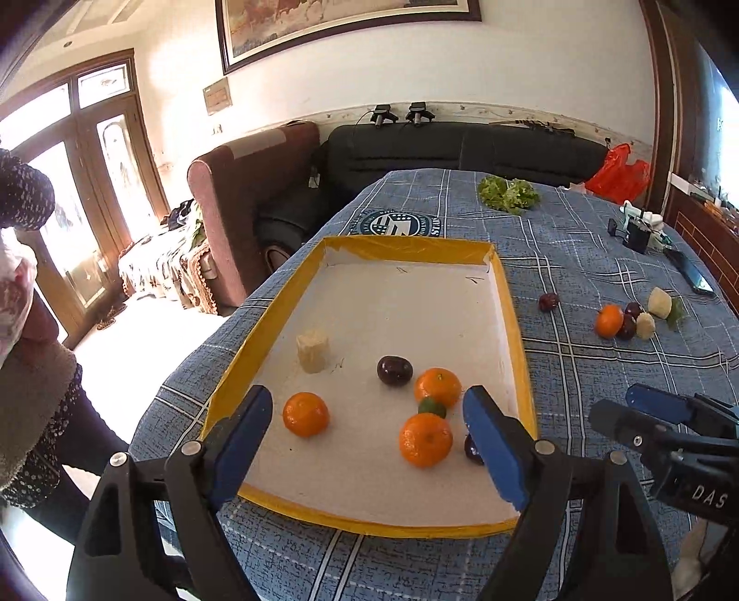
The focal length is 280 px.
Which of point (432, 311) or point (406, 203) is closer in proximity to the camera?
point (432, 311)

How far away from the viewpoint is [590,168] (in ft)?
3.44

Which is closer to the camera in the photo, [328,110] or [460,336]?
[460,336]

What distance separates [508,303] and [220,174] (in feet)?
4.11

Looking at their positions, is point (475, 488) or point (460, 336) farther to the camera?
point (460, 336)

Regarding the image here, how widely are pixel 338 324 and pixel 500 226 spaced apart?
13.28 inches

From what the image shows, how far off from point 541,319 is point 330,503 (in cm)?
27.2

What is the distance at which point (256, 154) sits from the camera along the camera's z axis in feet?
3.86

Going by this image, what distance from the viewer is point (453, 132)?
4.149 ft

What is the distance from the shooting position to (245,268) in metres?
1.37

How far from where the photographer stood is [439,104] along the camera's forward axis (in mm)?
1325

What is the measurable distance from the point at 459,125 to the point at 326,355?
5.145 feet

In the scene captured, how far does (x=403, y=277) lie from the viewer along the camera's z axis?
347 millimetres

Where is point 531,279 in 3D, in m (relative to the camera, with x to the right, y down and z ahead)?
(0.212, -0.040, 0.323)

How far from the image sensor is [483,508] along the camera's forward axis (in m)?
0.14

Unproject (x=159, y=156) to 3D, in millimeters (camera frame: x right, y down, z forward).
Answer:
(-2270, -1673, 2110)

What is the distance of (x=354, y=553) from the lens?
126 mm

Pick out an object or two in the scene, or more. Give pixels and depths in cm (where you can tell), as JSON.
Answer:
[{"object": "yellow-rimmed white tray", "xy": [517, 333], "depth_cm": 21.0}, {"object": "person", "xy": [18, 296]}, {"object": "dark plum", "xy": [394, 370], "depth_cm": 22.3}, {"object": "sofa", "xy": [462, 148], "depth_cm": 126.3}, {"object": "pale banana chunk", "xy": [313, 351], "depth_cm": 23.6}]
